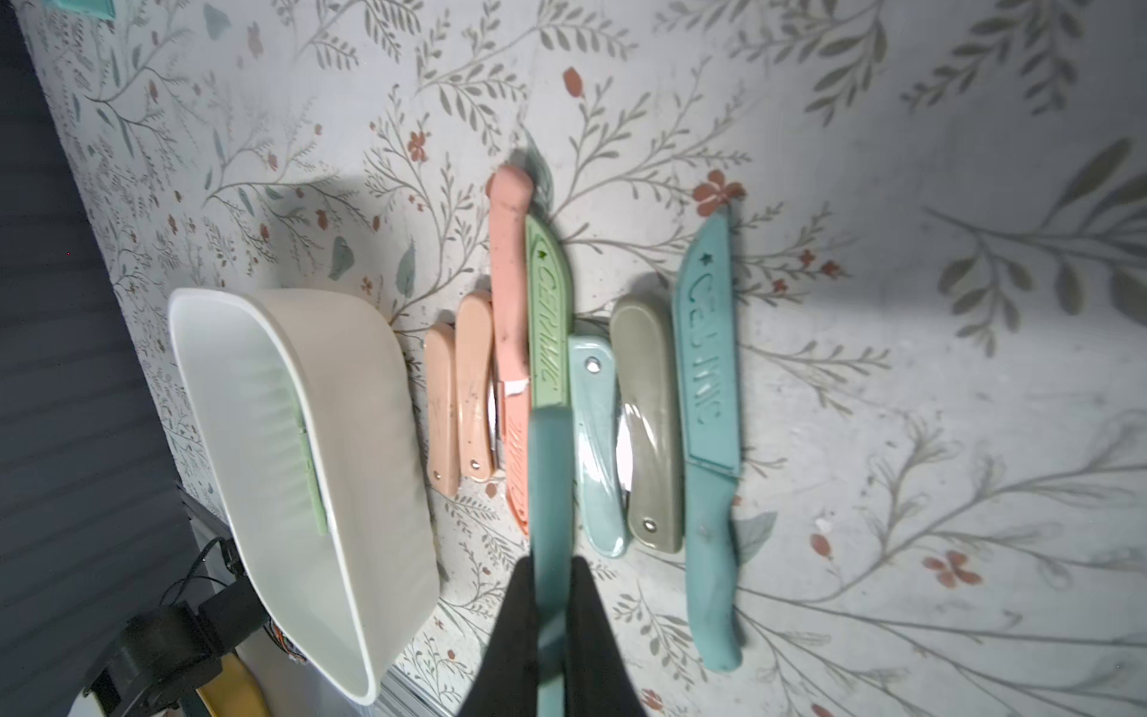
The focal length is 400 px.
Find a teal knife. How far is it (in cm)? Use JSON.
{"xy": [707, 392], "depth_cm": 14.4}
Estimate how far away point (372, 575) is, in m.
0.221
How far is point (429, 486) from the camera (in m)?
0.264
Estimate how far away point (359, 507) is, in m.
0.211
